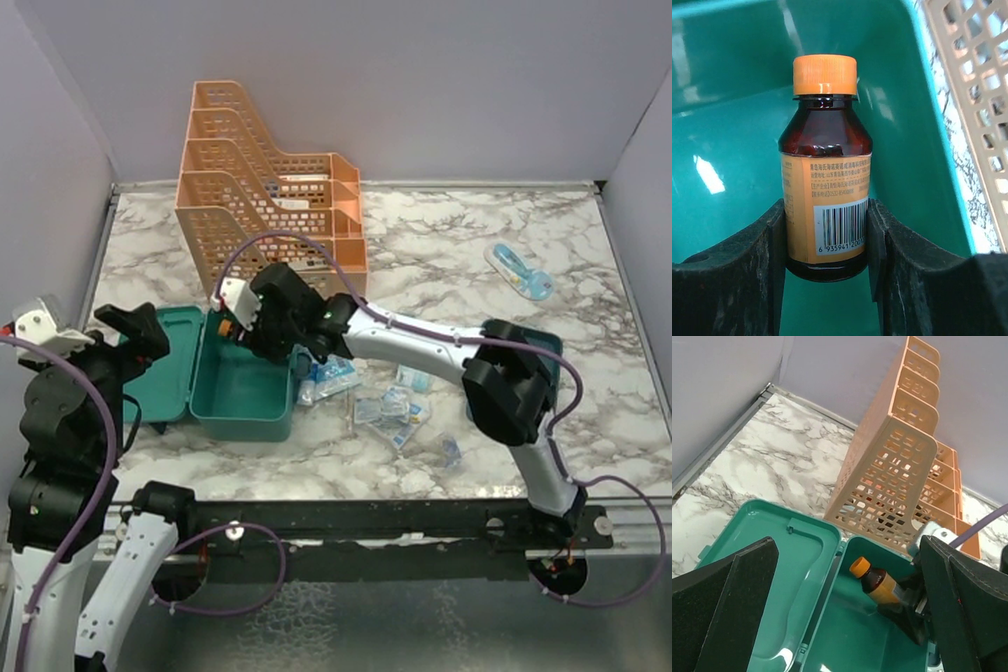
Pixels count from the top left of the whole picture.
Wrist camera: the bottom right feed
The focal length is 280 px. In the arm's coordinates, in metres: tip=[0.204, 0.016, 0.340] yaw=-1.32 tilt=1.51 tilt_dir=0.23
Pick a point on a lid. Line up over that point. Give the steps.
Lid: pixel (784, 567)
Where the gripper would land: (776, 632)
Offset right in the image ~ -0.001 m
Offset up in the image ~ 0.086 m
Image right, in the arm's axes = (cos(yaw), sin(yaw)) = (cos(-1.32), sin(-1.32)) = (0.248, -0.969)
Image up, in the arm's axes = (-sin(yaw), cos(yaw)) = (0.969, 0.248)
Move = offset right * image right + offset up * image up = -0.001 * (0.248, -0.969) + 0.086 * (0.969, 0.248) = (0.083, 0.022) m
Goal = tip + move = (0.204, 0.016) + (0.083, 0.022) = (0.287, 0.038) m
Distance to move = sqrt(0.083**2 + 0.022**2) = 0.086 m
Already lined up (within 0.02 m)? 0.086 >= 0.02, so no
